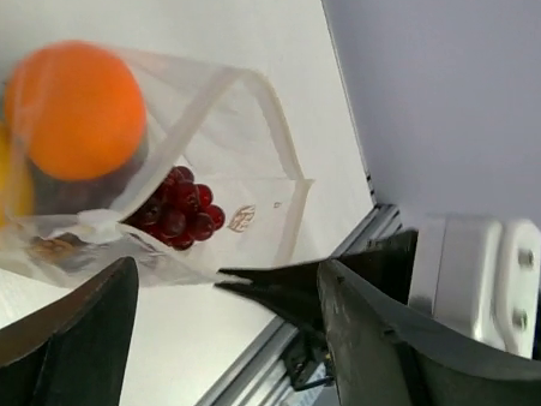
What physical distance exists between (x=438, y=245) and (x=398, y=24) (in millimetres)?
675

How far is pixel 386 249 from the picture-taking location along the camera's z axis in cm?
21.6

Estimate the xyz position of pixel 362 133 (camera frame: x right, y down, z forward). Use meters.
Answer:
(0.169, -0.128, 0.881)

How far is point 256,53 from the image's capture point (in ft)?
1.97

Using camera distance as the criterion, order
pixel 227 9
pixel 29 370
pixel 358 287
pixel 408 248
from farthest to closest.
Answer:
1. pixel 227 9
2. pixel 408 248
3. pixel 358 287
4. pixel 29 370

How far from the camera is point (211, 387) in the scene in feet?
1.81

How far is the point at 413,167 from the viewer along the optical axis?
860 millimetres

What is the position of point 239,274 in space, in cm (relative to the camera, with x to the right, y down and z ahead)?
(-1.9, 4.2, 27.6)

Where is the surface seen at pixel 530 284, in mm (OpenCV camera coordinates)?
(86, 27, 161)

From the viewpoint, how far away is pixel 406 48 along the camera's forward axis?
764 millimetres

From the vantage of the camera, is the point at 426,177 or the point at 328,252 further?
the point at 426,177

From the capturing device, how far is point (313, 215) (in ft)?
2.33

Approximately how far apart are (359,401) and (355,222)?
2.337 feet

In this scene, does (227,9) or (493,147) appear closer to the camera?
(227,9)

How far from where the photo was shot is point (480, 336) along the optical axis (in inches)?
5.70

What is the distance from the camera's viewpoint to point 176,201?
314 millimetres

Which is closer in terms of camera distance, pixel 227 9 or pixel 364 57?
pixel 227 9

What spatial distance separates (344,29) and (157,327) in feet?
1.91

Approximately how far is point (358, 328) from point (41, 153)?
0.705 feet

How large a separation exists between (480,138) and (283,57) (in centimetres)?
35.4

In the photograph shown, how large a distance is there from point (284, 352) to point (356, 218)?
27.2cm

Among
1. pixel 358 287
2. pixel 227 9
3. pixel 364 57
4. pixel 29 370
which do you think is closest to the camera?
pixel 29 370

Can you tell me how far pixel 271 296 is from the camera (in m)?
0.26
